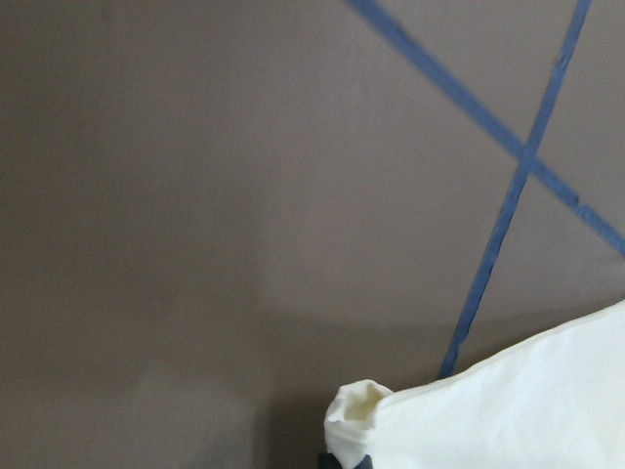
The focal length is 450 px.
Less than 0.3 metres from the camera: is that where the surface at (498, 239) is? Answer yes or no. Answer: Yes
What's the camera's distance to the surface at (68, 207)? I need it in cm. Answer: 14.9 centimetres
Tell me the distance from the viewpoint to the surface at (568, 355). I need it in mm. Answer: 262 millimetres
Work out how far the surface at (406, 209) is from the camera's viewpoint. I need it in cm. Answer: 21.2 centimetres
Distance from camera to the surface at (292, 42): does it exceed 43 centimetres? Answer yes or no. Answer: No
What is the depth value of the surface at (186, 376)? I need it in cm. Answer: 17.0 centimetres
